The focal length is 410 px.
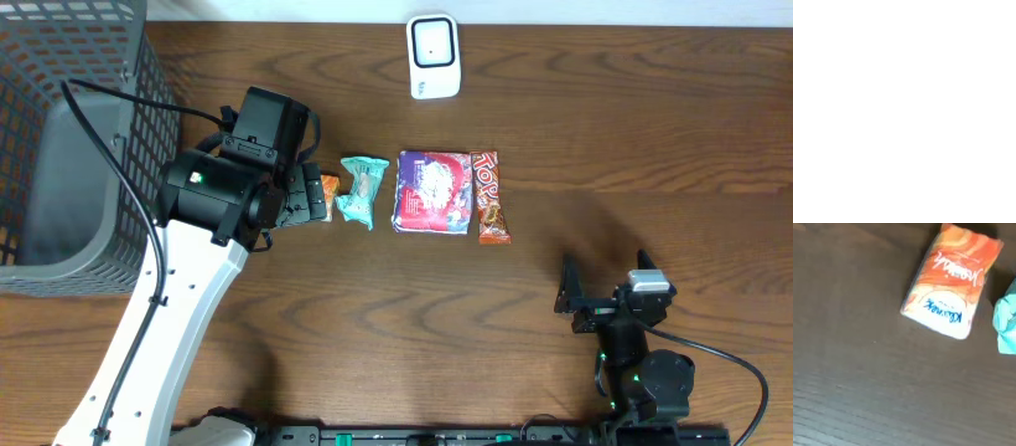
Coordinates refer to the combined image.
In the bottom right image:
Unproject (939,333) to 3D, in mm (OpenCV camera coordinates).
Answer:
(26, -1, 328)

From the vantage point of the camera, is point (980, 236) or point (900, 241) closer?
point (980, 236)

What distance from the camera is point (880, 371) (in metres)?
0.325

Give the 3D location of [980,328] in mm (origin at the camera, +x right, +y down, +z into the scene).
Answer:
(57, -5, 329)

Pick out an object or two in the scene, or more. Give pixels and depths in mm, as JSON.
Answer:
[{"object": "small orange tissue pack", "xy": [953, 277], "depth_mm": 294}]

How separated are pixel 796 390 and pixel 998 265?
0.187 meters

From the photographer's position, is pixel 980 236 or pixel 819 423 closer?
pixel 980 236

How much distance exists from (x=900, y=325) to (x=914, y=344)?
0.060ft

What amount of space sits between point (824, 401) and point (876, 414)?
1.68 inches

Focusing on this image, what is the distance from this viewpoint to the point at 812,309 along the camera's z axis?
32.4 centimetres

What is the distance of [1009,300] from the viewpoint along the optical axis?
29.6 centimetres

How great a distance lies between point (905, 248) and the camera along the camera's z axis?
329 mm

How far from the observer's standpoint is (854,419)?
0.323 metres

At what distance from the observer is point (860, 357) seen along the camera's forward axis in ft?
1.065

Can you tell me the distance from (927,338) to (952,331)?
0.034m

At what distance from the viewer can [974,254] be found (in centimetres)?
29.6

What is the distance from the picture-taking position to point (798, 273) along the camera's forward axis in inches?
12.78
